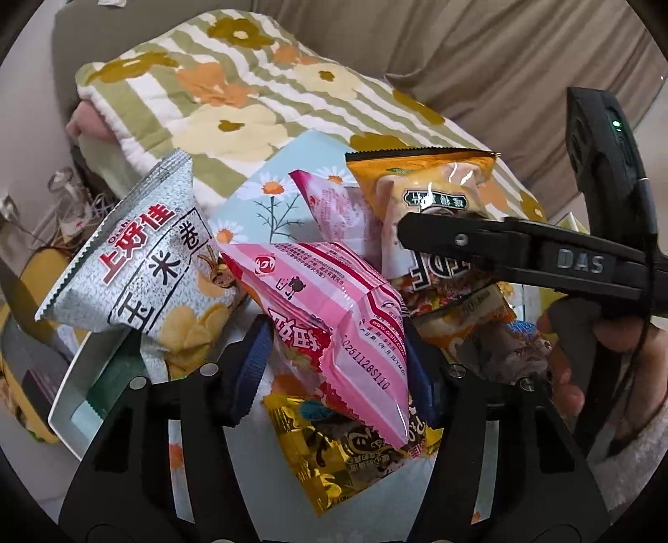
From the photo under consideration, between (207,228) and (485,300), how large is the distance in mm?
208

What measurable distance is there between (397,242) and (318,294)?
5.6cm

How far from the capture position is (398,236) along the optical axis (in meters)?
0.127

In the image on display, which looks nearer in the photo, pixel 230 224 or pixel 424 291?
pixel 424 291

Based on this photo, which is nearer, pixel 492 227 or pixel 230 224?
pixel 492 227

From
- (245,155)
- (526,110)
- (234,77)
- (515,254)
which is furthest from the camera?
(526,110)

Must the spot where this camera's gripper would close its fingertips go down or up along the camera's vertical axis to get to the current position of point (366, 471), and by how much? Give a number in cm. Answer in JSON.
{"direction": "down", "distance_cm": 9.7}

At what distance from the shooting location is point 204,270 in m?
0.117

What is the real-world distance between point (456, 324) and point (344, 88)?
0.972 metres

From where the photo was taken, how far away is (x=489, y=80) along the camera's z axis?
33.14 inches

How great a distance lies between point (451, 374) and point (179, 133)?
0.635 m

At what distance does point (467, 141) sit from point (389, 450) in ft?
3.977

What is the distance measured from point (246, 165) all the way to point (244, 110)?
22.9 centimetres

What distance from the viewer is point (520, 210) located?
2.913 ft

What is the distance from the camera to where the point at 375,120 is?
798mm

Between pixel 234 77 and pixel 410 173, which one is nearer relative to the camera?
pixel 410 173

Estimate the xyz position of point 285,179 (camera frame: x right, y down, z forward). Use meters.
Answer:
(-0.052, -0.081, 0.259)

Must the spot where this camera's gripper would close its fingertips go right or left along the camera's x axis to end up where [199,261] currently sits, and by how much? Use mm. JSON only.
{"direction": "left", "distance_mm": 67}

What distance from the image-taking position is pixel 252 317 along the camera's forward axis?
182 millimetres

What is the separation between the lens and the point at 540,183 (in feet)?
3.445

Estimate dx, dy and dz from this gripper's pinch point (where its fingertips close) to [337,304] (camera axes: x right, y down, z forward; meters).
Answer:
(0.001, -0.016, -0.034)

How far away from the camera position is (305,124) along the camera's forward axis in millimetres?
643

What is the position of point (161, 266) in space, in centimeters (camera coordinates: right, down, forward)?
(-7.5, 0.4, 9.4)

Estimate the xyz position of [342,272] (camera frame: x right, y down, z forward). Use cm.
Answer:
(0.3, 0.7, 10.8)

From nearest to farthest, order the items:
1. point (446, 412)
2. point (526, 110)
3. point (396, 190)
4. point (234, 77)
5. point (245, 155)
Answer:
1. point (446, 412)
2. point (396, 190)
3. point (245, 155)
4. point (234, 77)
5. point (526, 110)

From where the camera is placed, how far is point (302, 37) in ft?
3.264

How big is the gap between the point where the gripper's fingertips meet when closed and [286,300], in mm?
43
